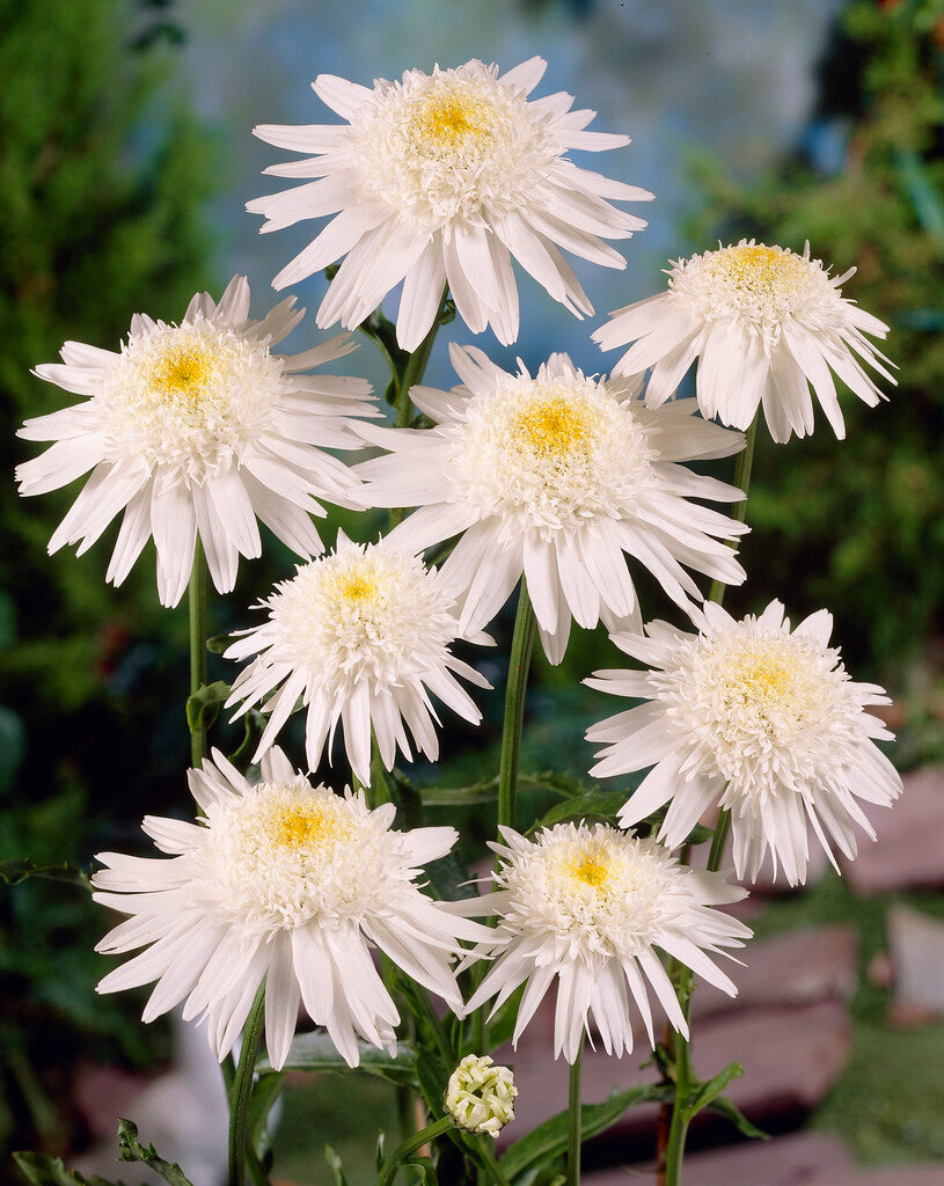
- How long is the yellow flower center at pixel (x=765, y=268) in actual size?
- 20 mm
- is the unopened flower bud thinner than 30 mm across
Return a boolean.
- true
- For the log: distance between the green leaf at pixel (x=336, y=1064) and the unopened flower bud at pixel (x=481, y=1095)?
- 67 mm
